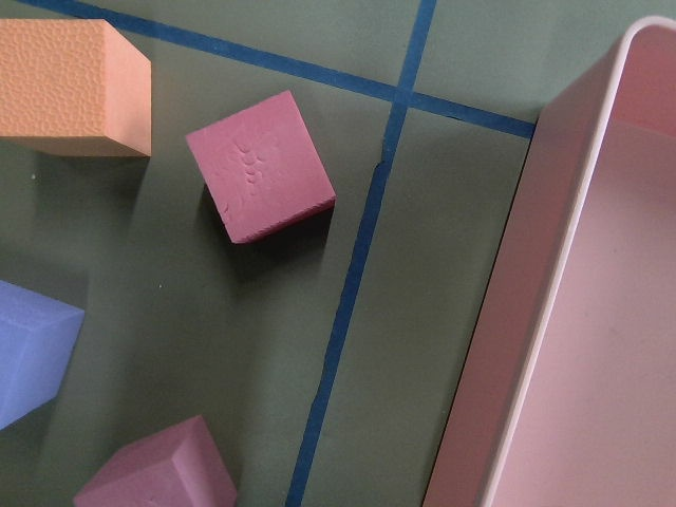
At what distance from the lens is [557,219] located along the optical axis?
22.3 centimetres

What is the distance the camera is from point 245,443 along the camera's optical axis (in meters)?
0.306

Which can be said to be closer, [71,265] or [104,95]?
[104,95]

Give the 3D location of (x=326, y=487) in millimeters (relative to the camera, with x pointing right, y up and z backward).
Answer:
(-7, -150, -309)

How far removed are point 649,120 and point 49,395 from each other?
0.395 metres

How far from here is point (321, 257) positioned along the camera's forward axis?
301mm

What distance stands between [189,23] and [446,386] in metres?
0.272

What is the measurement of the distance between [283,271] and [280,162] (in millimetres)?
81

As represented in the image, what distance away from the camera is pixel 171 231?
0.977ft

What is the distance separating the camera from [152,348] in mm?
301

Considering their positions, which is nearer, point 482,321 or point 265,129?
point 265,129

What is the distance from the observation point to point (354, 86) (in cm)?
29.6

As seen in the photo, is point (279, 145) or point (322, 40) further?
point (322, 40)

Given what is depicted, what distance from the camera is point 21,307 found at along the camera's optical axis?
10.50 inches

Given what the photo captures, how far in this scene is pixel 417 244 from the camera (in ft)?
0.992

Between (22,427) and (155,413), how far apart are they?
0.083 m

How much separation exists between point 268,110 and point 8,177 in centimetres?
17.4

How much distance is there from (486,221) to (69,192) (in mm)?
256

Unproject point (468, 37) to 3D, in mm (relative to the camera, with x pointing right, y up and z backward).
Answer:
(79, 131, -296)

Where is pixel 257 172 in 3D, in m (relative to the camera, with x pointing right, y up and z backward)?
(-0.041, 0.040, -0.244)

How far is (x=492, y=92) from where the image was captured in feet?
0.980
